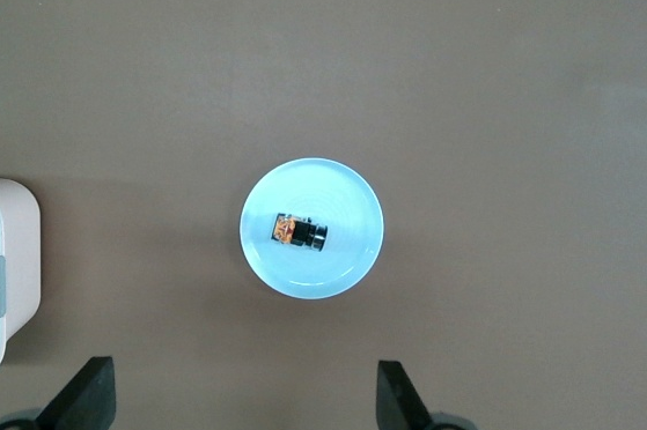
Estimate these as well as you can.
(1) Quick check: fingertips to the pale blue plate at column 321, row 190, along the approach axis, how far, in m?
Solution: 0.422 m
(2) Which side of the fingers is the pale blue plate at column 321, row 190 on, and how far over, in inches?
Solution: 2.7 in right
